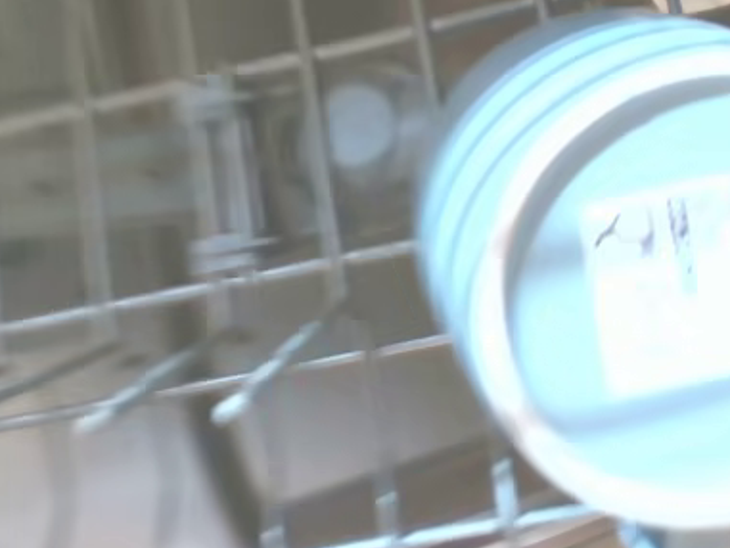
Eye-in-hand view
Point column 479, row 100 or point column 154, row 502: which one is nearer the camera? point column 479, row 100
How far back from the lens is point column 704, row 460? about 19 centimetres
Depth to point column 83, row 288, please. about 35 centimetres
